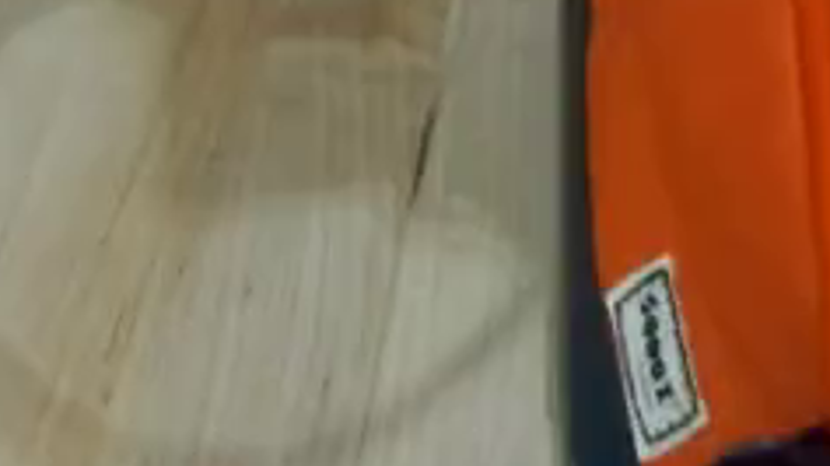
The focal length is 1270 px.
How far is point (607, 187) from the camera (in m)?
0.25
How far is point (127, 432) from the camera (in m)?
0.28
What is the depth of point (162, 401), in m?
0.28
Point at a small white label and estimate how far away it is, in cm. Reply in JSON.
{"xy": [660, 359], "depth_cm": 22.8}
